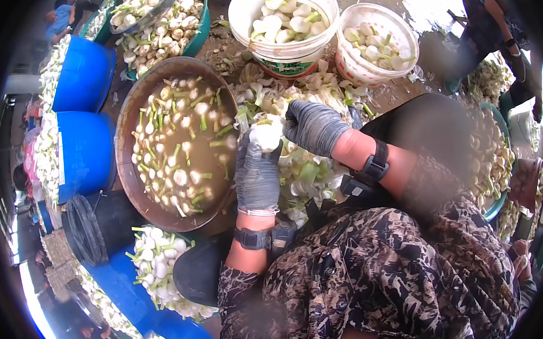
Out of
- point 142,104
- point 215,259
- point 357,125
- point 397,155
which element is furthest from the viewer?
point 142,104

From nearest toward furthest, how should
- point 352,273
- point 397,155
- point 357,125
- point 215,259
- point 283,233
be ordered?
point 352,273
point 397,155
point 283,233
point 215,259
point 357,125

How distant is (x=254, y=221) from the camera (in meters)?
0.30

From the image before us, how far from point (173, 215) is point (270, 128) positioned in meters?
0.61

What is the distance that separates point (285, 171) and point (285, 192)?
7.4 centimetres

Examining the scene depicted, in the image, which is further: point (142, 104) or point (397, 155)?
point (142, 104)

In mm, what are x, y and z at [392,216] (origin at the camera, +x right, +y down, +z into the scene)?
(170, 66, 218)

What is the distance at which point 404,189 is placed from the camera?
0.23 meters

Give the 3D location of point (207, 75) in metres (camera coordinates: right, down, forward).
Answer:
(-0.227, -0.331, 0.568)

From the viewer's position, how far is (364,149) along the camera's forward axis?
247 mm

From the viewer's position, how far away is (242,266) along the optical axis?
296mm

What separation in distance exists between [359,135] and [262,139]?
15.3cm

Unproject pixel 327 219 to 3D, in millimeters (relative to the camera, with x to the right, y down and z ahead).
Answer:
(108, 96, 342)

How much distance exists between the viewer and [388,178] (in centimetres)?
24.1

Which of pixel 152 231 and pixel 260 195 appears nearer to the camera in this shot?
pixel 260 195

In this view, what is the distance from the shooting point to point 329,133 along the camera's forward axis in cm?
26.8

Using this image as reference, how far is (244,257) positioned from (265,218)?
80mm

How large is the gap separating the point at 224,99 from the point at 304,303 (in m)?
0.59

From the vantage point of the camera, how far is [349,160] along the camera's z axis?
0.855 feet

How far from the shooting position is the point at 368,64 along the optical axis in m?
0.39

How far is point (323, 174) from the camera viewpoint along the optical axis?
1.796 feet

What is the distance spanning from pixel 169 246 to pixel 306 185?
1.878 ft

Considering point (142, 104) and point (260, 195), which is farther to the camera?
point (142, 104)
